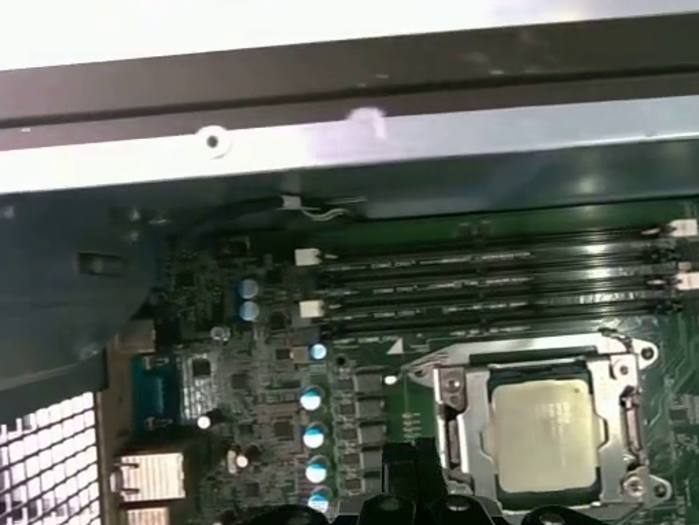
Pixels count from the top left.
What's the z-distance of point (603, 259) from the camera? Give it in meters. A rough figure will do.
0.22 m.

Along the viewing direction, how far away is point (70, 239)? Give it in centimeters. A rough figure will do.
14 cm.

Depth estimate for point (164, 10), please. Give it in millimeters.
263 mm.

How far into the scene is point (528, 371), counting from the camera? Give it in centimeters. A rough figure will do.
22 cm.

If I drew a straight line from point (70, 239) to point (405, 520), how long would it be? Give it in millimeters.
102 mm.

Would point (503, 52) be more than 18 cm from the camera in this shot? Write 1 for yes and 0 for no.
0

